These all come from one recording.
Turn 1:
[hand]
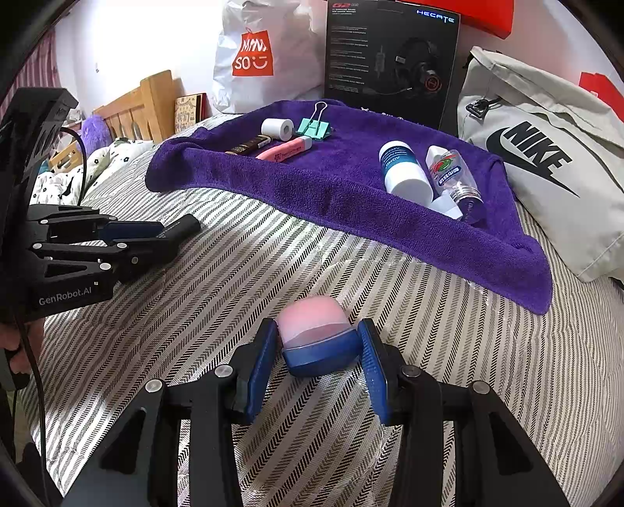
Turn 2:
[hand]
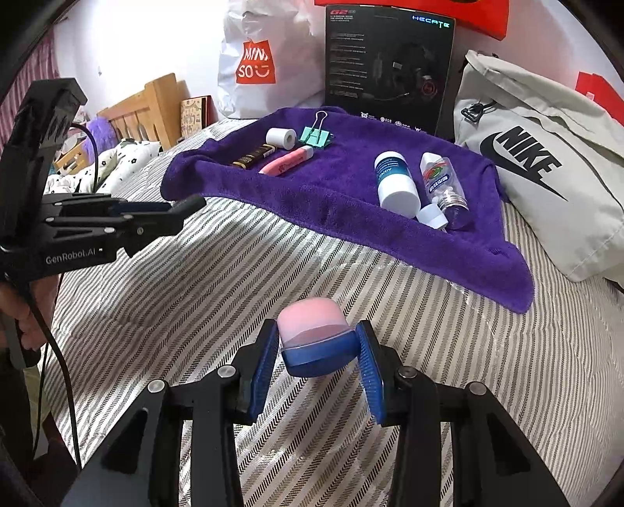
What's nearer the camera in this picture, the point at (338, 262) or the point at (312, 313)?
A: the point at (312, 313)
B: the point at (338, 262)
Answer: A: the point at (312, 313)
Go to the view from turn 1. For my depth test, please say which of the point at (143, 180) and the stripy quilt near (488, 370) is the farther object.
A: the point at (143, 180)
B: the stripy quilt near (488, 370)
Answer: A: the point at (143, 180)
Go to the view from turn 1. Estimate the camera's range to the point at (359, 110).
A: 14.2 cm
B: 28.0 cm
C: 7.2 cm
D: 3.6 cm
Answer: B: 28.0 cm
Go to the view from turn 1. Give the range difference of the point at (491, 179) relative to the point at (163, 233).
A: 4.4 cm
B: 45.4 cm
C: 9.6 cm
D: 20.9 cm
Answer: A: 4.4 cm
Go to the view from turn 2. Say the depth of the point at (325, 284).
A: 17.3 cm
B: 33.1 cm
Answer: A: 17.3 cm
